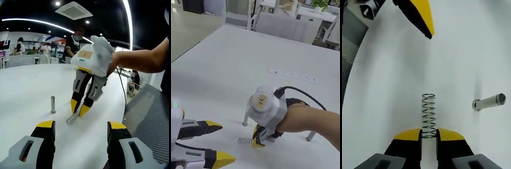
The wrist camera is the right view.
Could you tell me the width of the spring at pixel (429, 111)? In centimetres, please. Tell me briefly.
About 1.7 centimetres.
If you measured straight from the spring at pixel (429, 111) to the pin at pixel (489, 101) with a ruler, what would you get? In centimetres, please. Tell me briefly.
It's about 7.5 centimetres.
I want to know how far the pin at pixel (489, 101) is from the camera. In centimetres, please. Tell me briefly.
That's 10.3 centimetres.
